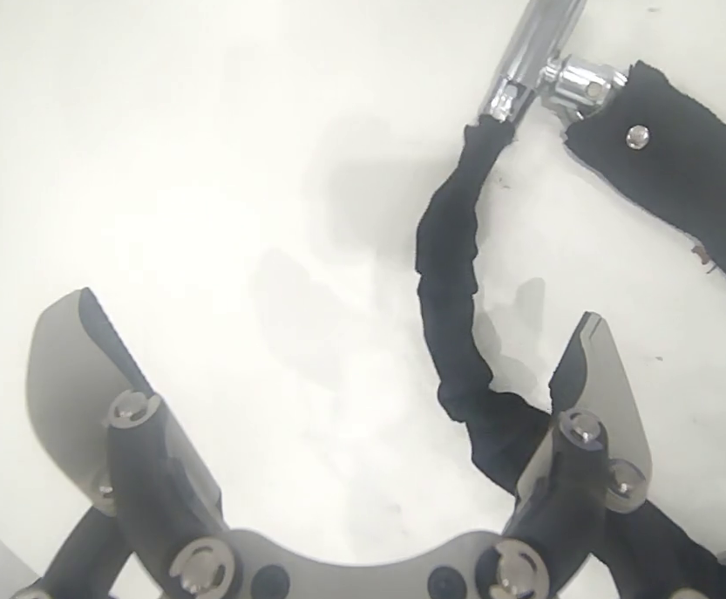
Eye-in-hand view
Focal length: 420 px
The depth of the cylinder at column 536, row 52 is 14.2 centimeters.
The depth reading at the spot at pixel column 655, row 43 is 14.0 centimeters.
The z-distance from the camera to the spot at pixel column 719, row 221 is 13.5 centimeters.
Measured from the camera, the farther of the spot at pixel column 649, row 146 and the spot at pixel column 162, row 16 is the spot at pixel column 162, row 16.
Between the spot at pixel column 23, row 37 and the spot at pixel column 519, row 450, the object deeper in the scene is the spot at pixel column 23, row 37.
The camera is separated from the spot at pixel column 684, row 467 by 16.9 centimeters.
